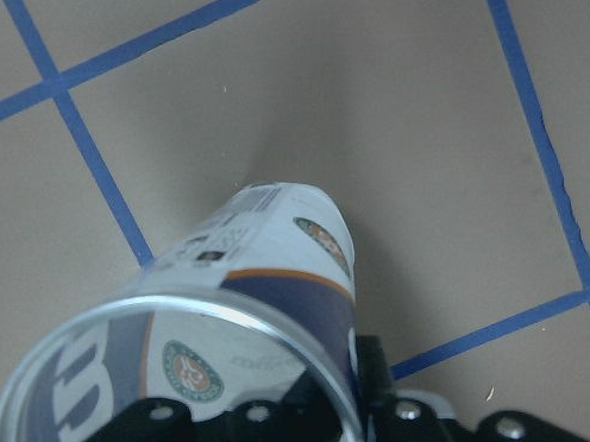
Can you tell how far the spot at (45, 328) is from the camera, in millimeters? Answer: 338 mm.
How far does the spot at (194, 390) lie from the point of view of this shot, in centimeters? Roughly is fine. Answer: 21 cm.
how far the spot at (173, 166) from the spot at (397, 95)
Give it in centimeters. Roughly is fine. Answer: 13 cm.
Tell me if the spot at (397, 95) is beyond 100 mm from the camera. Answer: Yes.
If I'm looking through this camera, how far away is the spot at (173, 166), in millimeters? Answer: 321 mm.
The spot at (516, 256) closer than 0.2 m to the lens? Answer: No.
